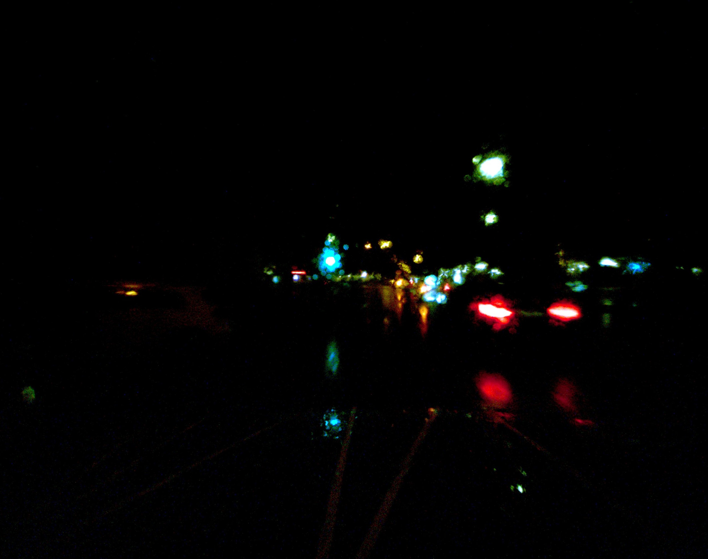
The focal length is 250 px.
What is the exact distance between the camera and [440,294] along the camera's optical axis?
1520 centimetres

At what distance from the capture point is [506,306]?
15.1 feet

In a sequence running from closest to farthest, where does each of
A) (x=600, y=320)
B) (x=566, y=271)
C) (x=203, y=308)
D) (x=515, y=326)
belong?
(x=203, y=308), (x=515, y=326), (x=600, y=320), (x=566, y=271)

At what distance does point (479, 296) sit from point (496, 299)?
1.23 m

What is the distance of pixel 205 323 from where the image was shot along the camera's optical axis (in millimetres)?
4123

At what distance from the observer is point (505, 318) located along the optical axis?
453cm

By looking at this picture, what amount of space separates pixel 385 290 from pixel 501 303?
951 inches

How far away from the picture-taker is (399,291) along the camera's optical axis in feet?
86.4

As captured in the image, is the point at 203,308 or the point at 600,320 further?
the point at 600,320

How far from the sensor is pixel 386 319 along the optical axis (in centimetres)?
961

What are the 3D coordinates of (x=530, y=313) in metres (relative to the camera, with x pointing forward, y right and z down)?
(4.48, 3.15, 0.57)

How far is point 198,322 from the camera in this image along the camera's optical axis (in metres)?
4.07

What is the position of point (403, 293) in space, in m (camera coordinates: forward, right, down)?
(26.35, 5.06, 1.21)

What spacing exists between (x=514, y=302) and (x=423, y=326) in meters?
3.93

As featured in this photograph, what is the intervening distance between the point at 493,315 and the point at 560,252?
321 ft

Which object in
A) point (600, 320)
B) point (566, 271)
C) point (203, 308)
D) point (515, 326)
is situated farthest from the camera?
point (566, 271)

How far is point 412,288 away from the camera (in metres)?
26.3

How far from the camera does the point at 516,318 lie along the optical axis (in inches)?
181

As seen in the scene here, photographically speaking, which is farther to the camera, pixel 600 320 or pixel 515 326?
pixel 600 320

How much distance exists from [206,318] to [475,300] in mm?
5651

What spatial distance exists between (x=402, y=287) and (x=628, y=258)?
85.8 m

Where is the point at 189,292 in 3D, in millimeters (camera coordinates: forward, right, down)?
(4341, -2894, 181)
